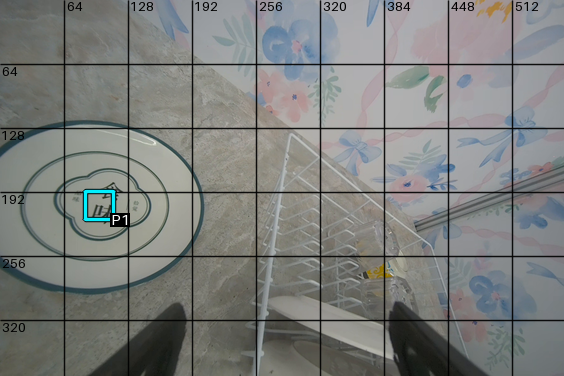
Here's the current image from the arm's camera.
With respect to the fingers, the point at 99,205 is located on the left.
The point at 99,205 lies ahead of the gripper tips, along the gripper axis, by 13.6cm.
